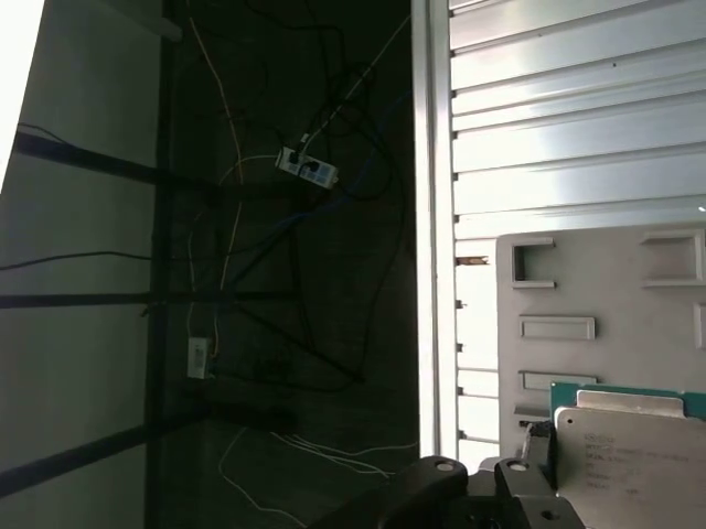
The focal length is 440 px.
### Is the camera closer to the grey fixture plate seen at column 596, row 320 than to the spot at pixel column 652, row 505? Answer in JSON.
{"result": false}

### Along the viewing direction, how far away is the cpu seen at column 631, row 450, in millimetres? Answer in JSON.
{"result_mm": 128}

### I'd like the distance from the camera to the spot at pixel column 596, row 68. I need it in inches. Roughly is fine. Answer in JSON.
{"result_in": 13}

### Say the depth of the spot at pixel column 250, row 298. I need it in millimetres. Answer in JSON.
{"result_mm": 1386}

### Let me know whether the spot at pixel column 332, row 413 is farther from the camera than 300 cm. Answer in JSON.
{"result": false}

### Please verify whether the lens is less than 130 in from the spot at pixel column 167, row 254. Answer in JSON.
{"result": true}

